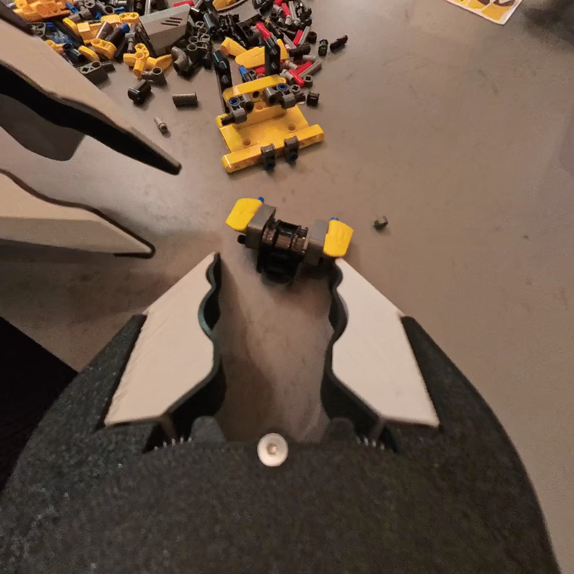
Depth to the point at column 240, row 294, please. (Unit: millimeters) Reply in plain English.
Roughly 148 mm from the viewpoint.
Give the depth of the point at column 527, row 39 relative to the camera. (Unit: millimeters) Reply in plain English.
223 mm or so.
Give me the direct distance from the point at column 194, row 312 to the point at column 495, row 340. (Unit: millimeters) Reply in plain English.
Best guess: 159 mm.
